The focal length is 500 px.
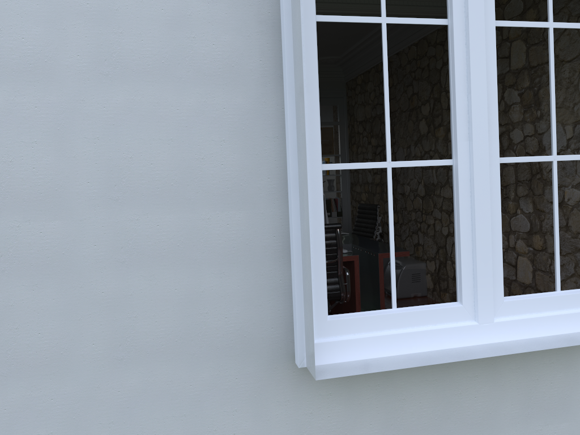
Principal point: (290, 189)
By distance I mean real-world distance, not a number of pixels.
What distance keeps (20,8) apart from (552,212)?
3454 mm

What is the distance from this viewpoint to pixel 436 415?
6.83ft

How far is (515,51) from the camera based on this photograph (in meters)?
3.88

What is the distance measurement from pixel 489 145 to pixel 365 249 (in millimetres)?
2395

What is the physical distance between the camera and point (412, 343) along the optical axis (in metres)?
1.91

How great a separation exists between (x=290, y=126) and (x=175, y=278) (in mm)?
696

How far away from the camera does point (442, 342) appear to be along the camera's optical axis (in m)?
1.93

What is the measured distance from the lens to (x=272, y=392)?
193 centimetres

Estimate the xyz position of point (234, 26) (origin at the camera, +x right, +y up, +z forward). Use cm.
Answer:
(-21, 61, 187)

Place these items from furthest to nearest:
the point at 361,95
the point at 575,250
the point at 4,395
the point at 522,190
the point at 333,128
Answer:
the point at 333,128 → the point at 361,95 → the point at 522,190 → the point at 575,250 → the point at 4,395

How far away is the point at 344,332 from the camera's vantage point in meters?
1.86

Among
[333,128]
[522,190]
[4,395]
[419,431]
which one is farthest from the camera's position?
[333,128]

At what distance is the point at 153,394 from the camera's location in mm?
1830

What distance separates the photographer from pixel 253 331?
1908mm

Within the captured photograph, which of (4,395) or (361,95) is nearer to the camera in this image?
(4,395)

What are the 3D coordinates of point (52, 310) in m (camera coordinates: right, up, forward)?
(-0.83, -0.42, 1.75)

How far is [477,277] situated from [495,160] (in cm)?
47

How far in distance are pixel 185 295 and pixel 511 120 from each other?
316 centimetres

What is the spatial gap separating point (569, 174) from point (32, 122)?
10.7 feet

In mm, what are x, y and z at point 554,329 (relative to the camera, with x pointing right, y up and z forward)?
(1078, -570, 2043)

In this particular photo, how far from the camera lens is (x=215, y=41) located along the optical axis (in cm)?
186

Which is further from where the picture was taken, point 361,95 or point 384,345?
point 361,95

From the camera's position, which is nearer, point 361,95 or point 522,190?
point 522,190
